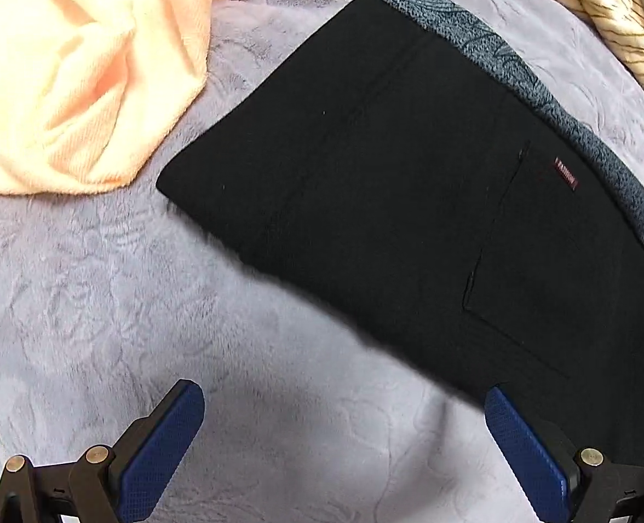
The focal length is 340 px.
How much distance separates the camera from the surface at (133, 443)?
A: 70 millimeters B: 144 millimeters C: 299 millimeters D: 620 millimeters
A
How much distance separates the camera from the surface at (464, 519)?
A: 117 millimeters B: 246 millimeters
A
How much distance separates the camera from the surface at (446, 464)?
A: 66 millimeters B: 121 millimeters
B
How much distance separates the camera from the surface at (574, 47)?
A: 55 millimeters B: 30 millimeters C: 100 millimeters D: 181 millimeters
D
How much distance separates the camera from the surface at (375, 438)?
A: 30 millimeters B: 15 millimeters C: 60 millimeters D: 119 millimeters
D
How much distance separates the camera from the surface at (489, 499)?
A: 27 millimeters B: 57 millimeters C: 254 millimeters D: 120 millimeters
D
